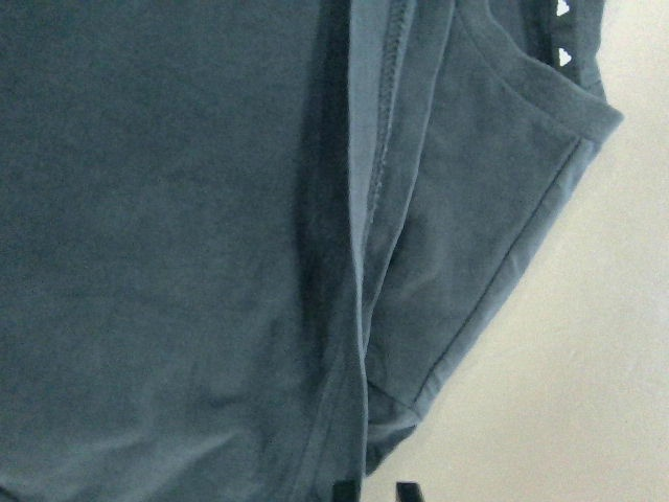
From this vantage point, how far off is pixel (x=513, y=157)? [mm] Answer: 188 mm
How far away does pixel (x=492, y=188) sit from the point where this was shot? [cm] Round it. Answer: 19 cm
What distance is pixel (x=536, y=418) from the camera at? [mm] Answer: 202 mm
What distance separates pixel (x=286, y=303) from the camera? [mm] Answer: 165 mm
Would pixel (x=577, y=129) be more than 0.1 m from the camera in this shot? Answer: yes
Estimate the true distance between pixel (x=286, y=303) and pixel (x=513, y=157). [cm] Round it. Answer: 10 cm
